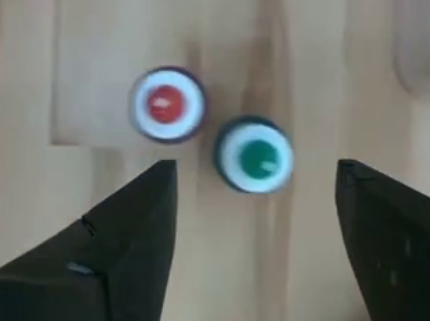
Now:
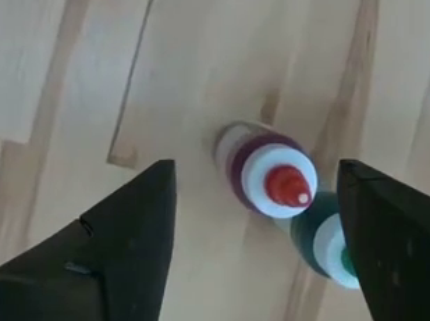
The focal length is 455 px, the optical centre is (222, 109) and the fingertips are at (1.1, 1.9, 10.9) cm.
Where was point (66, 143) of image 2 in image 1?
[9, 136]
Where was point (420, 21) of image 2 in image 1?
out of view
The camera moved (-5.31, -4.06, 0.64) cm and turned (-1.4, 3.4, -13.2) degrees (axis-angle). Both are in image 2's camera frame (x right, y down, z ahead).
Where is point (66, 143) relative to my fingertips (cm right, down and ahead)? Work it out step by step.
Same point in image 1: (9, 136)
Lens distortion: small
Corrected for the turn = (9, 136) rotated by (1.4, -3.4, 13.2) degrees = (-24, 72)
Shift in x = -24 - 66 = -90 px
Pixels from centre = -24 - 222 = -246 px
Depth = (focal length * move right - pixels from centre * move ahead) / shift = (455 * (-5.31) - (-246) * 0.64) / (-90) = (-2416.05 - (-157.44)) / (-90) = -2258.61 / (-90) = 25.1 cm
Right of the camera = (x - centre x) * depth / focal length = (66 - 222) * 25.1 / 455 = -8.6 cm
Down from the camera = (y - centre y) * depth / focal length = (143 - 109) * 25.1 / 455 = 1.9 cm
From the fingertips = (right, down, depth) - fingertips = (-8.6, 1.9, 25.1) - (1.1, 1.9, 10.9) = (-9.7, 0.0, 14.2) cm
Would closing now pinch that exact spot? no
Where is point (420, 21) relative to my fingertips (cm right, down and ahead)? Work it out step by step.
Same point in image 1: out of view, so can't triangulate
Depth by eye ≈ 27.7 cm
Right of the camera ≈ 12.2 cm
Down from the camera ≈ -5.4 cm
From the fingertips = (right, down, depth) - fingertips = (12.2, -5.4, 27.7) - (1.1, 1.9, 10.9) = (11.1, -7.3, 16.8) cm
Would closing now pinch that exact spot? no
